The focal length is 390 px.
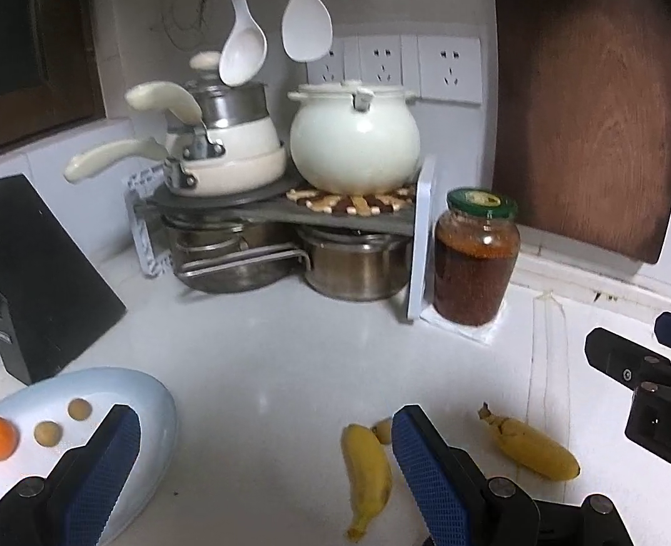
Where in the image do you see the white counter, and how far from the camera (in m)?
(271, 359), 0.395 m

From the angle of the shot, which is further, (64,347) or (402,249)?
(402,249)

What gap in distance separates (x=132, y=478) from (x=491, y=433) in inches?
12.28

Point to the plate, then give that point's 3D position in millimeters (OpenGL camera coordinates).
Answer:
[146, 402], at (-174, -120, -311)

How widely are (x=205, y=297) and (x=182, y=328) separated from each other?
0.234 feet

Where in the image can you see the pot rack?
(249, 208)

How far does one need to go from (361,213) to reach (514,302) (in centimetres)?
25.9

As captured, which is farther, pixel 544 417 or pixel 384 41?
pixel 384 41

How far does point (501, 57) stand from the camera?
39.3 centimetres

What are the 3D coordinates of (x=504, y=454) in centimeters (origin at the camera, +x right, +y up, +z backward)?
(15.4, -15.0, -28.4)

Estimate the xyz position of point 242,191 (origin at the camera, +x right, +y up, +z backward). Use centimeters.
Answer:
(-11.2, 10.2, -46.0)

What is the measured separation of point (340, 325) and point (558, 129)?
37.2 centimetres

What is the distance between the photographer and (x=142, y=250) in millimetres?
507

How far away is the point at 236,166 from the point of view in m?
0.443

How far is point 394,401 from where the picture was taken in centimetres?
34.5

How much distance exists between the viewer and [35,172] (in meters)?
0.377

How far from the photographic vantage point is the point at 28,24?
34.2 centimetres

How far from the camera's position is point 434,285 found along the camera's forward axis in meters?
0.468

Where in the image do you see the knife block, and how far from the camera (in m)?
(39, 277), 0.317 m

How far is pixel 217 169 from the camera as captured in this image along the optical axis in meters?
0.437

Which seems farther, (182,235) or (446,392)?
(182,235)
